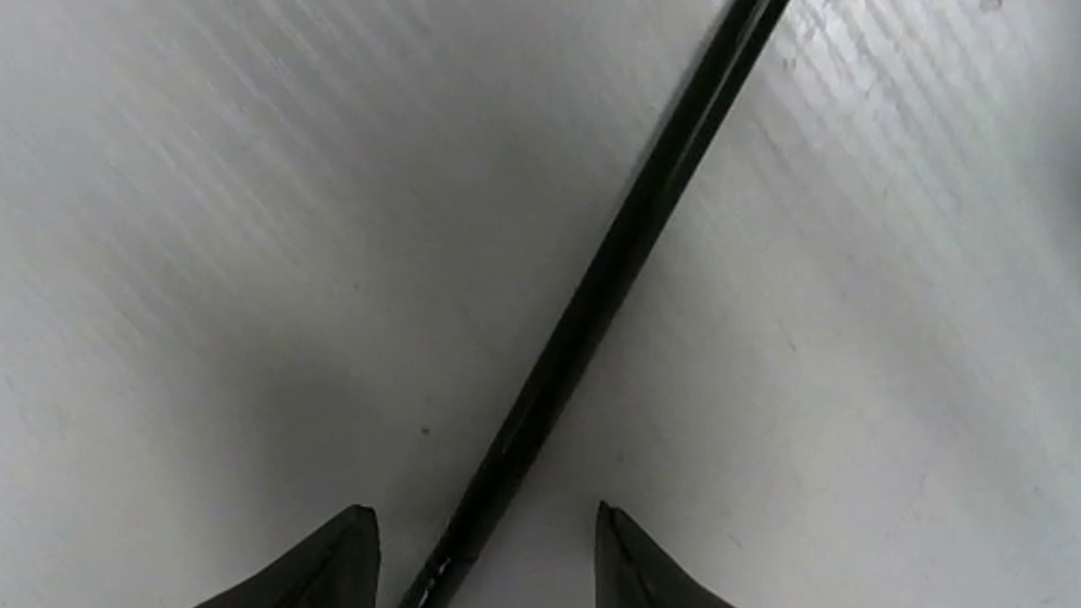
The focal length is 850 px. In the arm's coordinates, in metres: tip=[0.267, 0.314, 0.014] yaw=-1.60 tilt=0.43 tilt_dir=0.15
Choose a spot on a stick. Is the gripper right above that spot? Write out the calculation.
Stick: at (585, 324)
Where the gripper would land: (484, 527)
Gap right in the picture ~ 0.016 m
Gap up in the picture ~ 0.039 m
Picture right, in the arm's axes = (cos(yaw), sin(yaw)) = (cos(-1.60), sin(-1.60)) = (-0.029, -1.000)
Picture up, in the arm's axes = (-sin(yaw), cos(yaw)) = (1.000, -0.029)
Move = gap right * picture right + gap up * picture up = 0.016 * (-0.029, -1.000) + 0.039 * (1.000, -0.029) = (0.039, -0.017) m
Goal = tip + move = (0.267, 0.314) + (0.039, -0.017) = (0.306, 0.297) m
Length of the move = sqrt(0.039**2 + (-0.017)**2) = 0.043 m
Lined up (within 0.02 m)? 0.043 >= 0.02, so no
